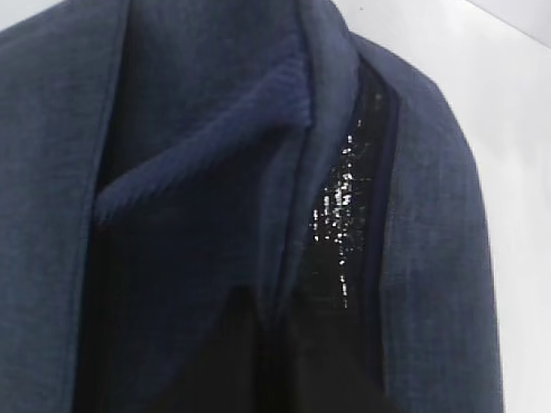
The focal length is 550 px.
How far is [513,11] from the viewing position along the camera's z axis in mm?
449

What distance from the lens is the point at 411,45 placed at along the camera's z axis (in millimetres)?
402

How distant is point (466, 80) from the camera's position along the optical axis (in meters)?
0.427

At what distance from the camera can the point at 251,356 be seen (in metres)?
0.089

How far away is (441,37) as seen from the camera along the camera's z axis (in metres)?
0.419

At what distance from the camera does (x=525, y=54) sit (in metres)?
0.470

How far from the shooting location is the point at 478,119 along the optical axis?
42.9 centimetres

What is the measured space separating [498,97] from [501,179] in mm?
67

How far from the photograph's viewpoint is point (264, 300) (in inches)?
4.33

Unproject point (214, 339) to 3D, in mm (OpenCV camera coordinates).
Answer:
(-10, 23, 94)

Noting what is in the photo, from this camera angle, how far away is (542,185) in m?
0.459

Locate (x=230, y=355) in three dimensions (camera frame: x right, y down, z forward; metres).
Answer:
(-0.007, 0.024, 0.089)

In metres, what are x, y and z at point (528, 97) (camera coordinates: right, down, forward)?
(0.210, -0.091, 0.464)
